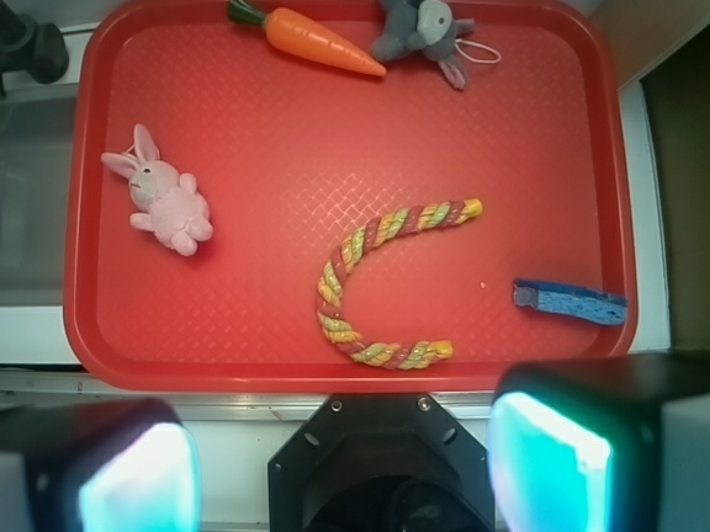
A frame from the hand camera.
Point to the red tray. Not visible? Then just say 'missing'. <340, 126>
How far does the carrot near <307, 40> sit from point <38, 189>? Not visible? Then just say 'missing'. 252 millimetres
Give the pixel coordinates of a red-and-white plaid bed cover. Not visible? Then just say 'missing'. missing
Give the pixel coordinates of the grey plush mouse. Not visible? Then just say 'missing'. <417, 26>
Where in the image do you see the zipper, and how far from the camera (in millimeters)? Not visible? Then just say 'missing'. missing
